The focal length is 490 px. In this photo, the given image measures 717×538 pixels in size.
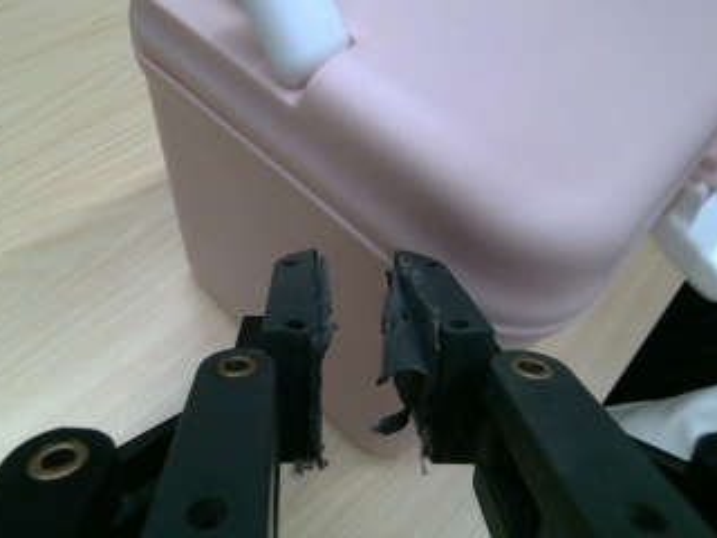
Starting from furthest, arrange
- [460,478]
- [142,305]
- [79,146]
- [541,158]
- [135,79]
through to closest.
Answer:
[135,79]
[79,146]
[142,305]
[460,478]
[541,158]

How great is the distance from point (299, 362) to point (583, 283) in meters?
0.066

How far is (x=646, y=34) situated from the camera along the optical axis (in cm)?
13.3

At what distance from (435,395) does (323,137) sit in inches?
2.51

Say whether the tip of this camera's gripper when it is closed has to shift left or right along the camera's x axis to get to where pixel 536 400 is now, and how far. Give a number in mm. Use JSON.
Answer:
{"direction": "right", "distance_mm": 24}

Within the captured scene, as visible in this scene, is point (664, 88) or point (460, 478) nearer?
point (664, 88)

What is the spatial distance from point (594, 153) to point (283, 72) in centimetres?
7.0

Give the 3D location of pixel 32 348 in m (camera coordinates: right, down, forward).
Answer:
(-0.150, 0.037, 0.210)

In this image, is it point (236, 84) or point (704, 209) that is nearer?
point (236, 84)

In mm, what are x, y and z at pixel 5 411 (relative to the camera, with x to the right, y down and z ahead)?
(-150, 61, 193)

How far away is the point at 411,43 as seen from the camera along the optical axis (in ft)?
0.377

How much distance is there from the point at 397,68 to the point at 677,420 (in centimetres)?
22.9

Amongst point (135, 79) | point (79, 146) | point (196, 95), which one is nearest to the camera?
point (196, 95)

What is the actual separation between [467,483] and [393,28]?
18.0cm

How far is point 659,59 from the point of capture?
0.128m

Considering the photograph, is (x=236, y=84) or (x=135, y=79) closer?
(x=236, y=84)

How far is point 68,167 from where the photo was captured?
0.274 m

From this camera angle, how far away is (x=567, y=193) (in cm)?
9.9

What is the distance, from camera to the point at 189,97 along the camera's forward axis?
13.6 centimetres

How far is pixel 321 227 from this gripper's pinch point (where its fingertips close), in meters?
0.019

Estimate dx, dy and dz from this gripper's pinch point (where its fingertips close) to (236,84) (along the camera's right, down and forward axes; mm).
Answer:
(-30, -54, 7)

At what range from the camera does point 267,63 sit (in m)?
0.116

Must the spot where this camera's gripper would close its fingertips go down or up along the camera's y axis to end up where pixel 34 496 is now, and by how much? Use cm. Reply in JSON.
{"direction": "down", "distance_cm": 1.7}

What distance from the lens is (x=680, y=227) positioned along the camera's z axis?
150 mm

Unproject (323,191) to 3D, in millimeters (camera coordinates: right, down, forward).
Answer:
(-9, -19, 120)

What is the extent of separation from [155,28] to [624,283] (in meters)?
0.271

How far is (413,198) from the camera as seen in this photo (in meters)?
0.106
